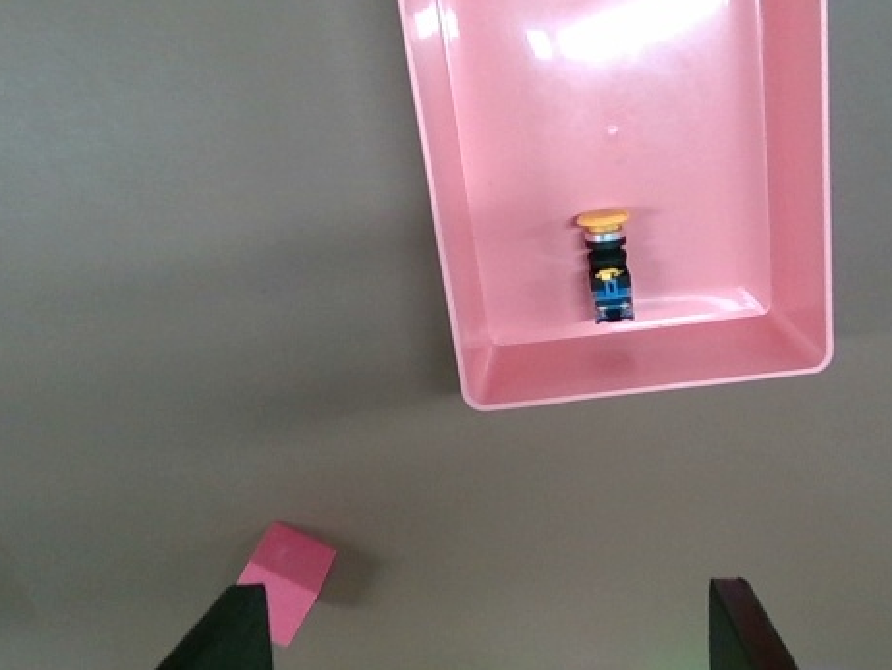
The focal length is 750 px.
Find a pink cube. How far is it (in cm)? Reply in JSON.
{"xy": [292, 562], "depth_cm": 60.3}
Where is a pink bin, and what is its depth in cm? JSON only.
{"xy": [614, 12], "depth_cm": 50.9}
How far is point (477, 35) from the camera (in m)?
0.52
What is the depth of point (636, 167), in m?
0.54
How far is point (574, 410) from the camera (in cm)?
59.9
